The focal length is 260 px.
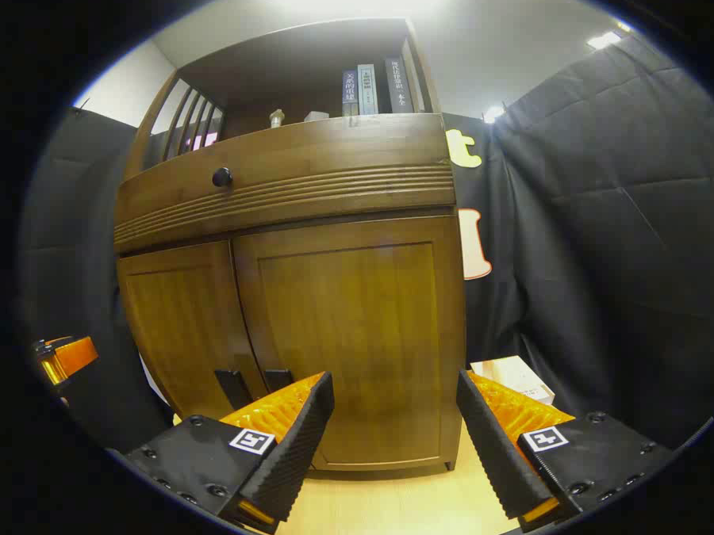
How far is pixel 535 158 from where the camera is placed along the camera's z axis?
2.162 feet

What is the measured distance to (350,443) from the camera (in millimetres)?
336

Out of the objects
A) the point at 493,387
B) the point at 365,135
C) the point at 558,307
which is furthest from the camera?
the point at 558,307

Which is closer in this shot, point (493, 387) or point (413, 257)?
point (493, 387)

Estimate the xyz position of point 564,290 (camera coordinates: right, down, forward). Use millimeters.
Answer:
(683, 88, 631)

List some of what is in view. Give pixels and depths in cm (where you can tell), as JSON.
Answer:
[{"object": "pale box", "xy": [520, 378]}, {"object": "handles", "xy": [278, 378], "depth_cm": 31.2}]

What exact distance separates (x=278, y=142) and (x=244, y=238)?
5.83 inches

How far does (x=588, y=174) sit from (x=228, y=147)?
0.90m

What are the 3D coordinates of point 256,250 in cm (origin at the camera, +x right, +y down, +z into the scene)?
(-12.7, -2.3, 30.0)

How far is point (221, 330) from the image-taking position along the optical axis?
0.32 metres

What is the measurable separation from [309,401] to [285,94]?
815 mm

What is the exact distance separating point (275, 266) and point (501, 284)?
0.86 meters

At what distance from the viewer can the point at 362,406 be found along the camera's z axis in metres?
0.32

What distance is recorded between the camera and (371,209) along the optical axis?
0.940 feet

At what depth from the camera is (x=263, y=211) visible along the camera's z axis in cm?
29.3

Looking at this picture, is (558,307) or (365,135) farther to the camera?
(558,307)

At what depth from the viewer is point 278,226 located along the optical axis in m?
0.30

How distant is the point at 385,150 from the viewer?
0.28 metres
